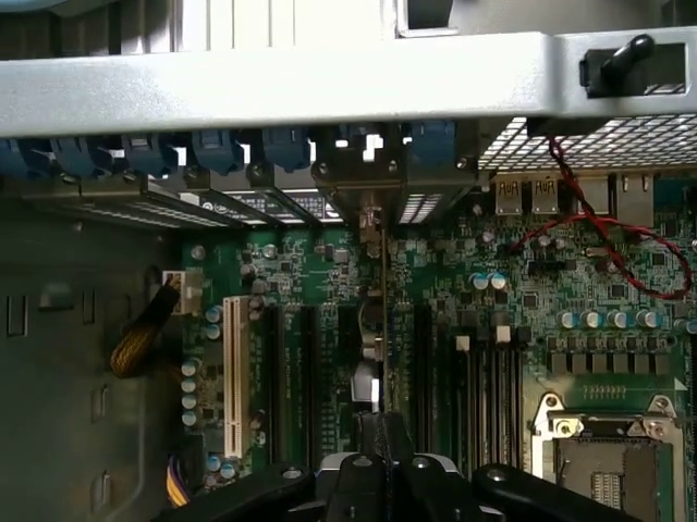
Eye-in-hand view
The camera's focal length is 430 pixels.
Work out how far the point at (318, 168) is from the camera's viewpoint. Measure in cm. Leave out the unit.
12.9
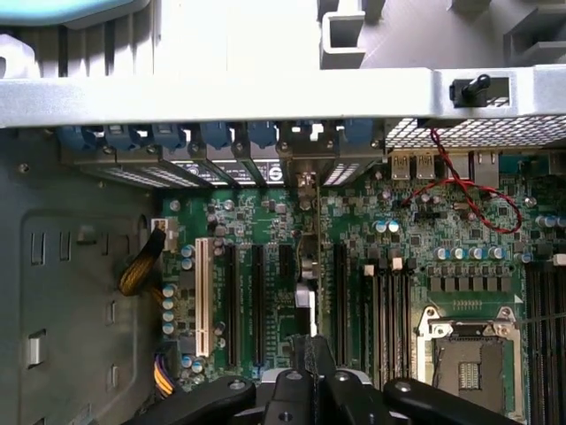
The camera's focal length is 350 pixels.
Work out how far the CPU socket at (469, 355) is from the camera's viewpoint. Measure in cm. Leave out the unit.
25.7
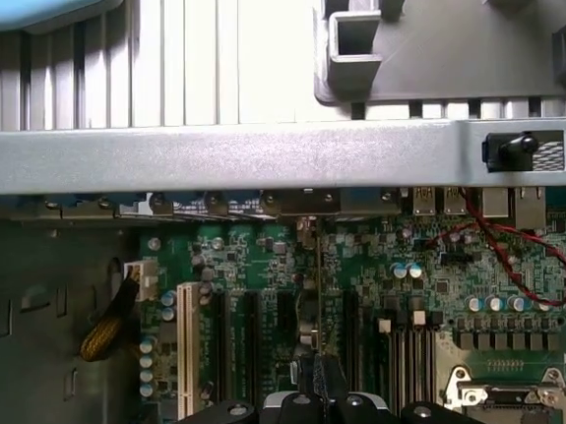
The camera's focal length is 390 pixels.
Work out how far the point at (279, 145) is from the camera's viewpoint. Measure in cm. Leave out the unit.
9.7
